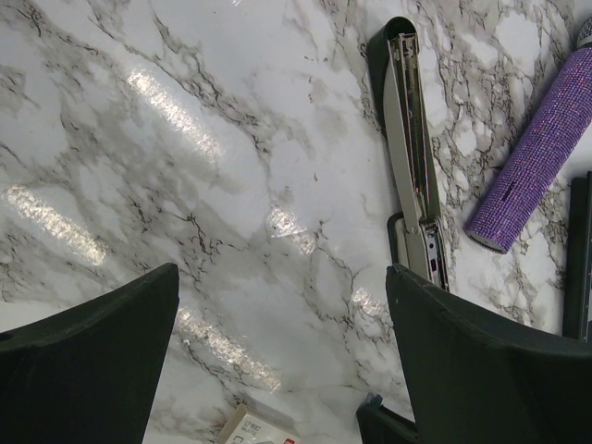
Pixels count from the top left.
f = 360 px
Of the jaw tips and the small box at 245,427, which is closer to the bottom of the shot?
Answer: the small box at 245,427
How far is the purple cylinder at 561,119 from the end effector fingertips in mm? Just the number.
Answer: 284
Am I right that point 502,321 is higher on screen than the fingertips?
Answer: no
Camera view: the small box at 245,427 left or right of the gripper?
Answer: left
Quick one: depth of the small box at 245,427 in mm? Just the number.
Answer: 257
